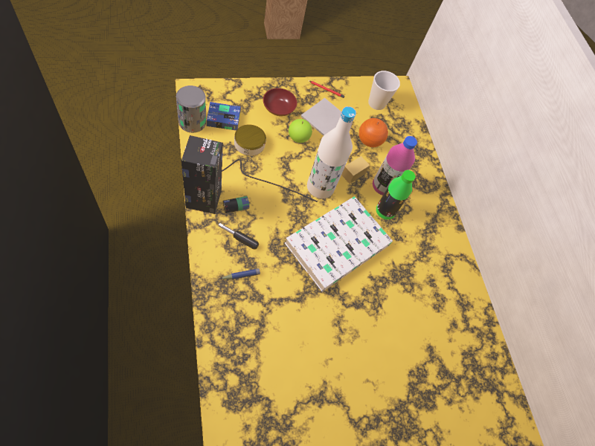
Estimate the real-world distance between the block @ 355,169 and the can @ 191,108. I need it in centimetres. Digits only.
45.3
Find the distance between the can @ 191,108 and the camera. I need it in centimetres. Digits only.
119.3
Okay, the spot at 560,66 versus the marker @ 242,274: which one's closer to the camera?
spot at 560,66
Could you work out the distance between the marker @ 242,274 and the spot at 390,163 in centimetres? Digits only.
45.8
Looking at this photo, what's the depth of the block @ 355,169 in centimetres? Digits only.
126.1
distance from camera to the spot at 390,163 in centimetres? Digits only.
117.6
For the log: distance between the spot at 483,39 and the spot at 297,238 in centimetres? Digits only.
65.8
